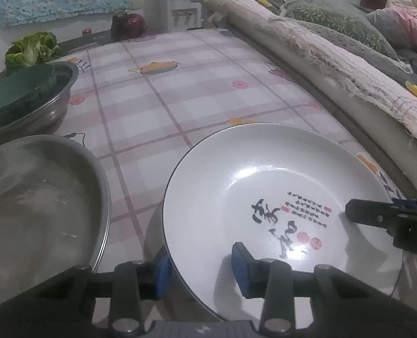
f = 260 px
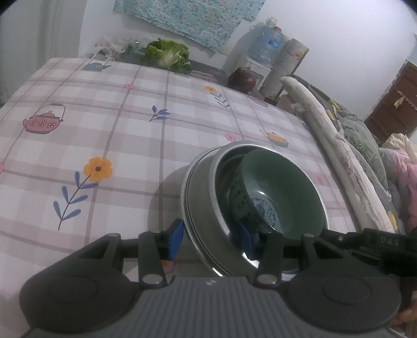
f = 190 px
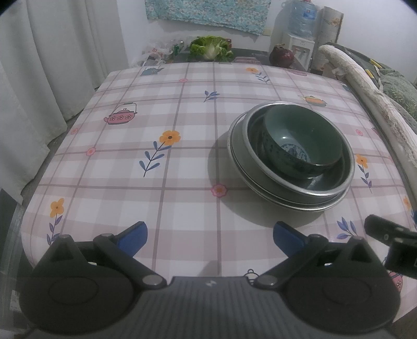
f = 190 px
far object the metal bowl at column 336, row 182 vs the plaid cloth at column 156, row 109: plaid cloth
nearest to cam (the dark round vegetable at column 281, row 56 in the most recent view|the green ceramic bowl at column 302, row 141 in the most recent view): green ceramic bowl
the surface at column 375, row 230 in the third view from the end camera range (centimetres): 18
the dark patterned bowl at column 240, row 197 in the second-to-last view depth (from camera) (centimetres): 16
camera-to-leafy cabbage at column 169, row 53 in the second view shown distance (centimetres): 52
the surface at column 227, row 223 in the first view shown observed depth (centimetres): 18
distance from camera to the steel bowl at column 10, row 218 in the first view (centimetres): 18
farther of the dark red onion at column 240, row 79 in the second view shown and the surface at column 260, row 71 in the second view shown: surface at column 260, row 71 in the second view shown
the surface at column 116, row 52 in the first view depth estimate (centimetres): 44
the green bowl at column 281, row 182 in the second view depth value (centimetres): 23
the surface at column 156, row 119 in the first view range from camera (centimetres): 28
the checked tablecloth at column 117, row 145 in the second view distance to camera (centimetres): 23
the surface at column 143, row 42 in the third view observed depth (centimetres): 159
